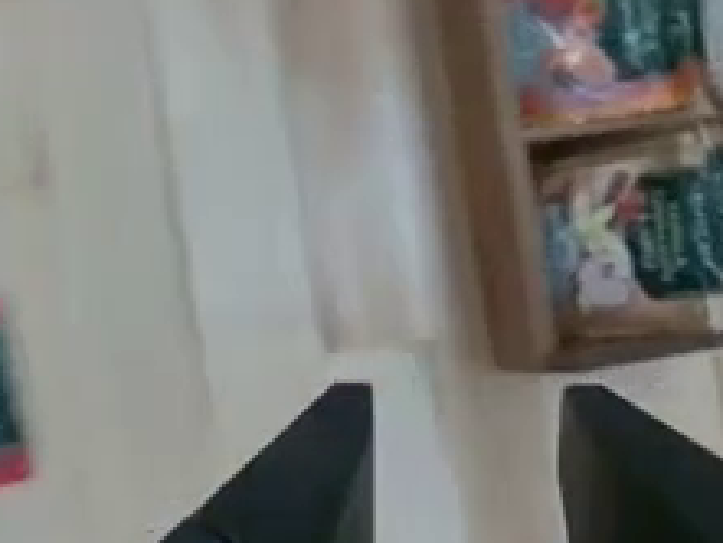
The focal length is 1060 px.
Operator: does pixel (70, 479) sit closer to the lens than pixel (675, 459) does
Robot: no
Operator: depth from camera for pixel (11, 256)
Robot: approximately 14.8 inches
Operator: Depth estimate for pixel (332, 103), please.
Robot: approximately 15.9 inches
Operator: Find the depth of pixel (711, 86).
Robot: approximately 15.4 inches
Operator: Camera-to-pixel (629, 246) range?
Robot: approximately 14.2 inches
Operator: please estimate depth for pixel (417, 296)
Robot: approximately 15.9 inches
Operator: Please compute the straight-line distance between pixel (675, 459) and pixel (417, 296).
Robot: approximately 12.5 inches
